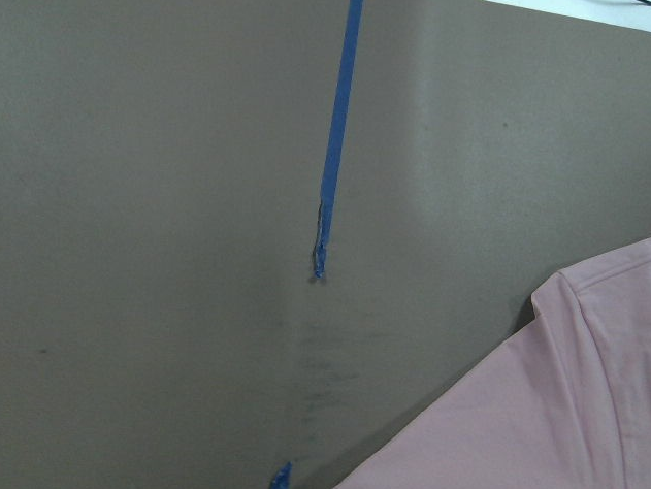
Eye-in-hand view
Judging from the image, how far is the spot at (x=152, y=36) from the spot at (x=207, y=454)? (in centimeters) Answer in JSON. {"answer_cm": 28.5}
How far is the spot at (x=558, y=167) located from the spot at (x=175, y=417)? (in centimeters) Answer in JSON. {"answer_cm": 30.2}
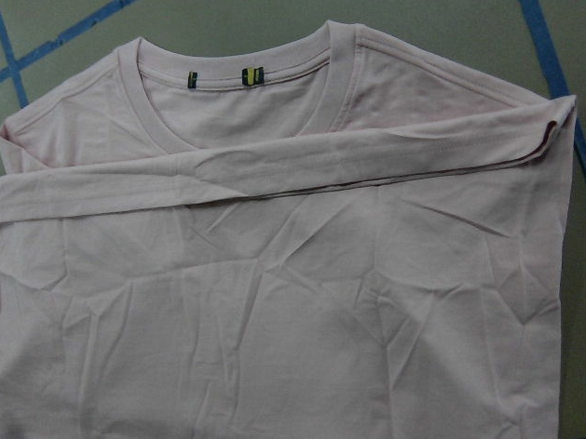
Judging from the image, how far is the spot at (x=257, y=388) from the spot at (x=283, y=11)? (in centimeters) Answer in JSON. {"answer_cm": 27.7}
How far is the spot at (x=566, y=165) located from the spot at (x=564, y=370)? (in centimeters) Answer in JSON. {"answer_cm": 12.5}
